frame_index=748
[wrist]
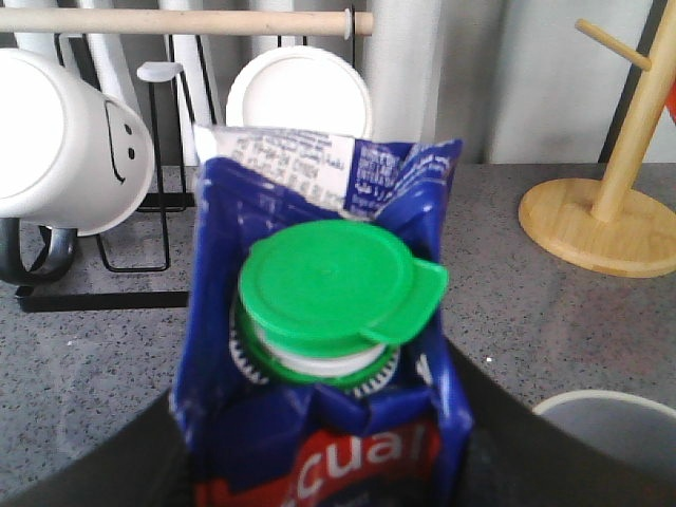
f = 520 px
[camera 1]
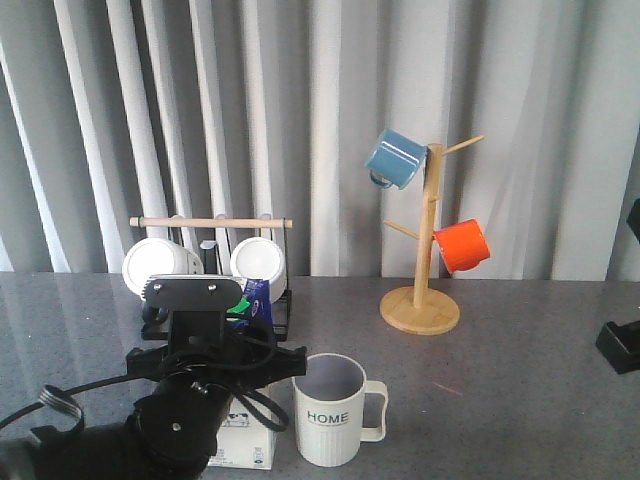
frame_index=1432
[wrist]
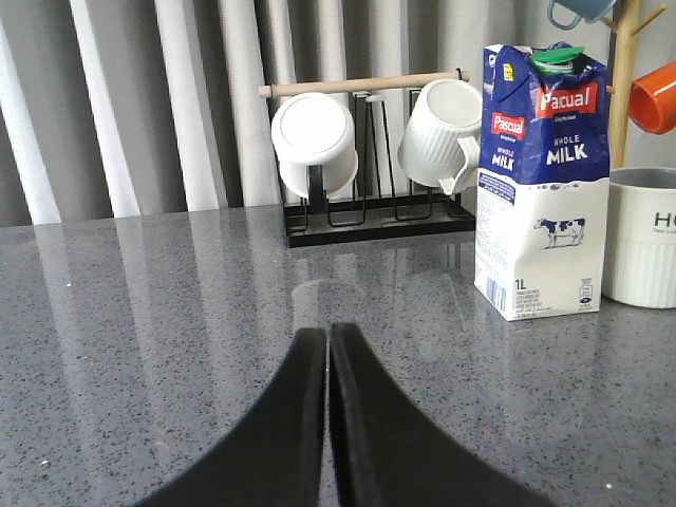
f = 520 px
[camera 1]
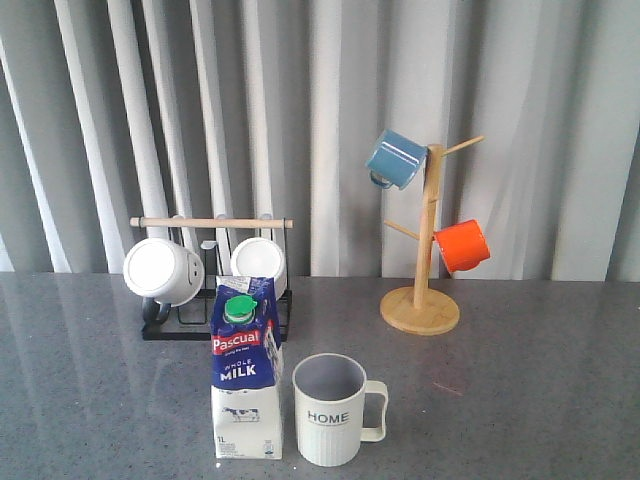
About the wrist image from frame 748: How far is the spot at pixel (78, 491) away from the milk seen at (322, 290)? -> About 0.041 m, straight-line.
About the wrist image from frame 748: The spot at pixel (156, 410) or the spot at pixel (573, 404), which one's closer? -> The spot at pixel (156, 410), I think.
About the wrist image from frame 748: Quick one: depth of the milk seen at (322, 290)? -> 0.081 m or so.
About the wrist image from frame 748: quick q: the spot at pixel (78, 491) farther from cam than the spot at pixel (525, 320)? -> no
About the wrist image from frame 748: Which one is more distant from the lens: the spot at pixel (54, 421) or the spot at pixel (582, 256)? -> The spot at pixel (582, 256).
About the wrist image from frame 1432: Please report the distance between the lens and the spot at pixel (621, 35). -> Roughly 0.637 m from the viewpoint.
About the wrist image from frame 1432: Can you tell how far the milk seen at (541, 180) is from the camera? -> 0.351 m from the camera.
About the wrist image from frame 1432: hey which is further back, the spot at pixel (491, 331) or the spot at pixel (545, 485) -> I think the spot at pixel (491, 331).
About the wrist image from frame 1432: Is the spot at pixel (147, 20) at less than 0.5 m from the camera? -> no
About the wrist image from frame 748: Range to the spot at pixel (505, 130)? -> Somewhere near 0.521 m.
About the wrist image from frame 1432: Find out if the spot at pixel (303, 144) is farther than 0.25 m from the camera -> yes
